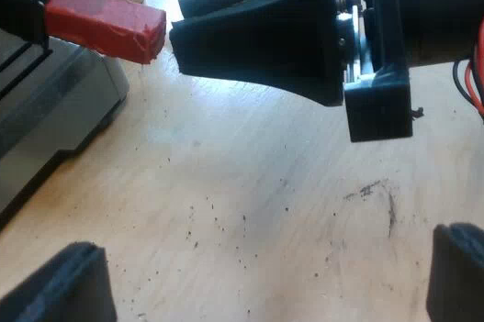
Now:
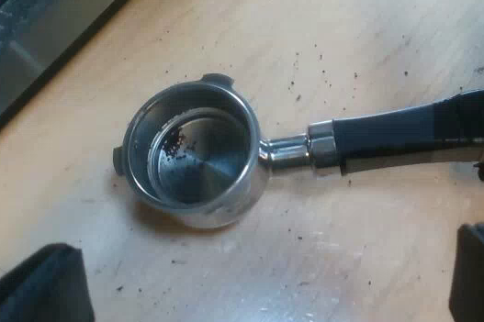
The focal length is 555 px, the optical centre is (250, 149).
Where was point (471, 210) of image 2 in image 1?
[359, 318]
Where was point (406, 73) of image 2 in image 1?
[287, 209]
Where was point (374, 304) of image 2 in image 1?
out of view
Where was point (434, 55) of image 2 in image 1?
[309, 191]
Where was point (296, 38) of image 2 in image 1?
[189, 195]
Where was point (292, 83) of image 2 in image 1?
[189, 232]
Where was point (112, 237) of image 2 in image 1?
out of view
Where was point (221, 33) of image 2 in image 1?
[124, 201]
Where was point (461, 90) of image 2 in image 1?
[335, 216]
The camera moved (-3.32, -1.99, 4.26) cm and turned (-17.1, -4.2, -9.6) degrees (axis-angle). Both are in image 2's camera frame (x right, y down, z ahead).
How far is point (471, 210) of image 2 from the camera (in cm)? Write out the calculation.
In image 1: (359, 318)
Lens distortion: small
Without the rotation = (359, 318) rotated by (17.1, 4.2, 9.6) degrees = (380, 168)
Shift in x = 380 - 471 = -91 px
Pixels from centre = 380 - 250 = 130 px
Depth = (focal length × move right - pixels from centre × move ahead) / shift = (555 × (-3.32) - 130 × 4.26) / (-91) = (-1842.6 - 553.8) / (-91) = -2396.4 / (-91) = 26.3 cm
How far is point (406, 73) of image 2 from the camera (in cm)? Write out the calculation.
In image 1: (287, 209)
Lens distortion: small
Without the rotation = (287, 209) rotated by (17.1, 4.2, 9.6) degrees = (332, 51)
Shift in x = 332 - 406 = -74 px
Pixels from centre = 332 - 250 = 82 px
Depth = (focal length × move right - pixels from centre × move ahead) / shift = (555 × (-3.32) - 82 × 4.26) / (-74) = (-1842.6 - 349.32) / (-74) = -2191.92 / (-74) = 29.6 cm
